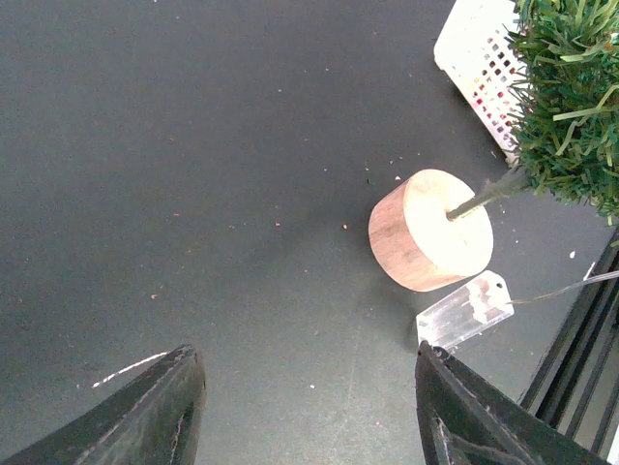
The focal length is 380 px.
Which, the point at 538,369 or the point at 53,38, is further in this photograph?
the point at 538,369

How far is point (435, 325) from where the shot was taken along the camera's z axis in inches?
11.40

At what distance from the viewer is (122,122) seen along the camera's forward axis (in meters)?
0.272

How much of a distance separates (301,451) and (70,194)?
0.221 metres

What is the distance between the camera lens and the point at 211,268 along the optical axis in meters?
0.261

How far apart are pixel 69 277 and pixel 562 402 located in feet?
1.397

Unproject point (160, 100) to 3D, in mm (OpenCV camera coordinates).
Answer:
(-116, -104, 292)

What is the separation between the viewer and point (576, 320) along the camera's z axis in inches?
16.15

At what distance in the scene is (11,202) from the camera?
0.735 feet

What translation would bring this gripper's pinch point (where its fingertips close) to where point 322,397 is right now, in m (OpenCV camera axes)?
(0.008, 0.078, 0.164)

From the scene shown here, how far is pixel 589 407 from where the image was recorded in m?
0.368

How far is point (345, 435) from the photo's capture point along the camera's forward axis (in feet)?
0.844

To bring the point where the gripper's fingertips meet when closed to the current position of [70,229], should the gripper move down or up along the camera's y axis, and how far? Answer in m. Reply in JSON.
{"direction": "up", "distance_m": 0.037}

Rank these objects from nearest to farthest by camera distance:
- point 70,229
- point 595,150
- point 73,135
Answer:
point 595,150, point 70,229, point 73,135

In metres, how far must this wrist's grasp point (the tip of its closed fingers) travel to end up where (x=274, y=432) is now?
0.172

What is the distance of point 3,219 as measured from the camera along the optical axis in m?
0.219

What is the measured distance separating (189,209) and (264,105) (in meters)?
0.125

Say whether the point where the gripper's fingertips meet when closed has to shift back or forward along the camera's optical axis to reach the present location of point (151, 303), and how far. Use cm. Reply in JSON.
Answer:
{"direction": "forward", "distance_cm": 14.1}

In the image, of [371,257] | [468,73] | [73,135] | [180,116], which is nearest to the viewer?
[73,135]

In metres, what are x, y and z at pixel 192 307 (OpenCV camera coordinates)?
(-0.076, 0.047, 0.246)

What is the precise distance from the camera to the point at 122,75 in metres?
0.286

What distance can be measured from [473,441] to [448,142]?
40.8 cm

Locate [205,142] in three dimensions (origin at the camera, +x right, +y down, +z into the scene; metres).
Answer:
(-0.082, -0.072, 0.295)

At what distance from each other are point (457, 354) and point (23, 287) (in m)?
0.318

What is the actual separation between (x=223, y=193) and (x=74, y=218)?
9.9 cm

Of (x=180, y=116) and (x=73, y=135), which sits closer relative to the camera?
(x=73, y=135)

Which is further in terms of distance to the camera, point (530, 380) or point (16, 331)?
point (530, 380)
